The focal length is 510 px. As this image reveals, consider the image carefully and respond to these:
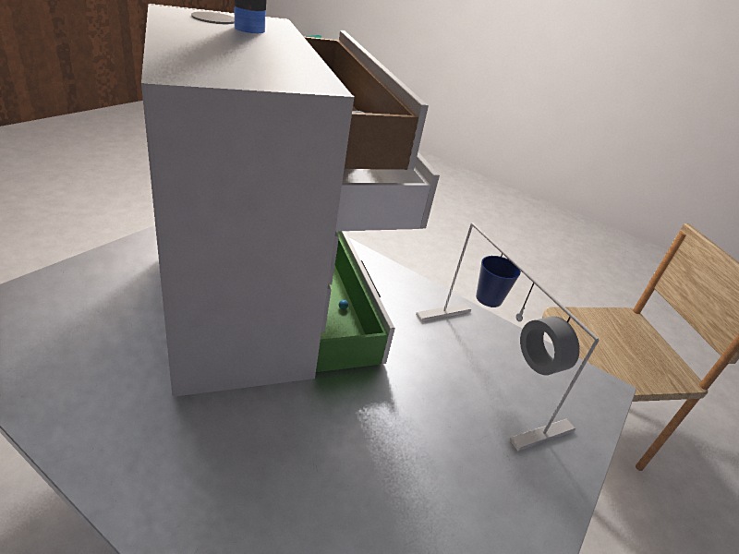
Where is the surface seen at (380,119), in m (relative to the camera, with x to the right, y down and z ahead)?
(0.017, -0.252, 0.816)

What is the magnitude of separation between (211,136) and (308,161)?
15.2 centimetres

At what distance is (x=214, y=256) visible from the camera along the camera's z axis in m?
0.861

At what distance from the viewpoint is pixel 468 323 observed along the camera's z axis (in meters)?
1.370

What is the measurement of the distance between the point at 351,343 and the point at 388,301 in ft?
1.000

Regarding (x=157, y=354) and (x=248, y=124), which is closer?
(x=248, y=124)

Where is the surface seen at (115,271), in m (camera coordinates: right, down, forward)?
(-0.653, -0.013, 1.310)

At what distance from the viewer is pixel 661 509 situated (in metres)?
1.823

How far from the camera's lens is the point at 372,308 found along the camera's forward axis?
1.197 m

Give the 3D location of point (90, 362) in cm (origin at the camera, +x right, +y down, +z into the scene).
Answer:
(-58.1, 17.8, 106.5)

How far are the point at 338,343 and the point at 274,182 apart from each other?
1.379ft

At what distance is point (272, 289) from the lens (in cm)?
94.2

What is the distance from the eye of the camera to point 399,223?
3.133 feet

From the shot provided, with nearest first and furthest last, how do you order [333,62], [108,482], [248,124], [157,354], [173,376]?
[248,124], [108,482], [173,376], [157,354], [333,62]

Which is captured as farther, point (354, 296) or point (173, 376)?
point (354, 296)

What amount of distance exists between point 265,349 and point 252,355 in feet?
0.095

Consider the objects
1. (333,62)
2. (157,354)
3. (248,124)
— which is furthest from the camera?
(333,62)

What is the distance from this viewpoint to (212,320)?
0.942 meters

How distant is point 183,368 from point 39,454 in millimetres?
270

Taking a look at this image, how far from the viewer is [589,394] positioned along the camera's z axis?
4.015ft

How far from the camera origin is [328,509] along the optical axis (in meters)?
0.890

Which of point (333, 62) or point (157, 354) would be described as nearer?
point (157, 354)

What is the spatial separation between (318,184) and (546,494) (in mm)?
727
